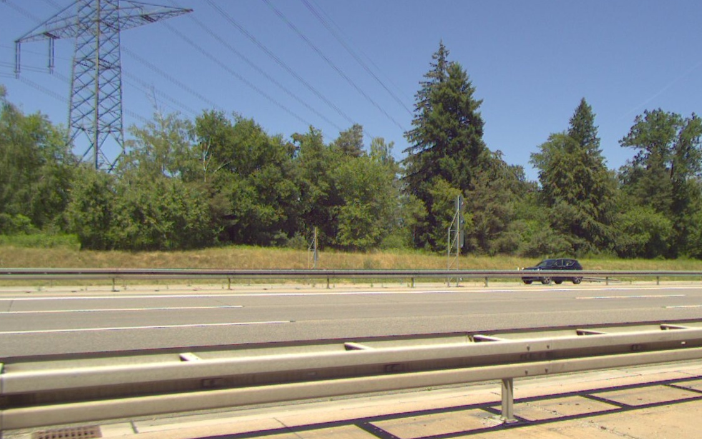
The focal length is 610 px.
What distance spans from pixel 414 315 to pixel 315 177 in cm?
5616

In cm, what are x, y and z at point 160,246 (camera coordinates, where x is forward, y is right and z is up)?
(5480, -1664, -238)

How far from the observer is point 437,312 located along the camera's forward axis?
540 inches

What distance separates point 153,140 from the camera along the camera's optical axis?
64614 mm

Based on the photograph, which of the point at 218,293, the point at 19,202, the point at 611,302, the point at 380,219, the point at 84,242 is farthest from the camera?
the point at 380,219

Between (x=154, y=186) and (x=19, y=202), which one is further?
(x=19, y=202)

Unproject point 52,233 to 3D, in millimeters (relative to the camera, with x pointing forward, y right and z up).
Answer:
(55054, -25932, -1208)

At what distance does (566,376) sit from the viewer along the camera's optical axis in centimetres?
699

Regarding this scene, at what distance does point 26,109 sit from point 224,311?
5814 centimetres

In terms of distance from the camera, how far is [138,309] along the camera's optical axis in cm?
1367

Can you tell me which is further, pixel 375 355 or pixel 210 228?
pixel 210 228

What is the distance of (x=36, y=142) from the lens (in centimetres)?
6287

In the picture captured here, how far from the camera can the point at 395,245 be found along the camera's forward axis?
3009 inches

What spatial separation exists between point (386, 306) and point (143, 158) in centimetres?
5307

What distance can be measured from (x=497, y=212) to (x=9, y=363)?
7503 centimetres

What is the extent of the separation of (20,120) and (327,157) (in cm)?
3051

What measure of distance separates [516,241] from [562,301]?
204 feet

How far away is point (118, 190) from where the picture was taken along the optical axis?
55.2 meters

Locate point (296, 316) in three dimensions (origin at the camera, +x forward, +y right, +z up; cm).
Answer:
(1278, -112, -195)

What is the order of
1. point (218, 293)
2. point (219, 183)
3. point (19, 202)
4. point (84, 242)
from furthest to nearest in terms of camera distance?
point (219, 183) > point (19, 202) > point (84, 242) > point (218, 293)

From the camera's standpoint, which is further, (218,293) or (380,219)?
(380,219)

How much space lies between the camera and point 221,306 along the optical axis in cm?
1471

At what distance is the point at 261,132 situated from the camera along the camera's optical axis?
6774cm
